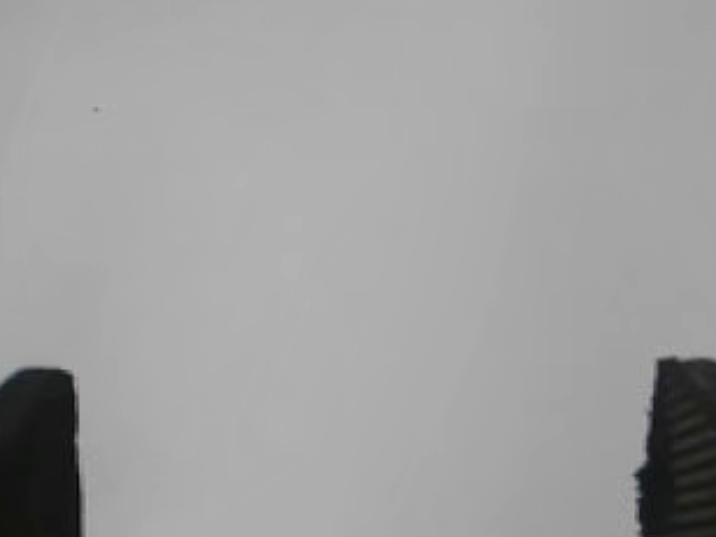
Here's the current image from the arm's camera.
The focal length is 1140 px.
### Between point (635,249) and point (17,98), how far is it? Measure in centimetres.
My estimate is 24.3 centimetres.

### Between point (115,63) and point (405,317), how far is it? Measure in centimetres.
My estimate is 16.1 centimetres.

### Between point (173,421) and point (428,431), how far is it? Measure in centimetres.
My estimate is 8.3 centimetres.

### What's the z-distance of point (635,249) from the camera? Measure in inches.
I'd say 16.5 inches.

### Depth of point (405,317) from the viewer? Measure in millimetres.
It's roughly 399 millimetres from the lens.

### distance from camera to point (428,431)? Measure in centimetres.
Somewhere near 37.7 centimetres.

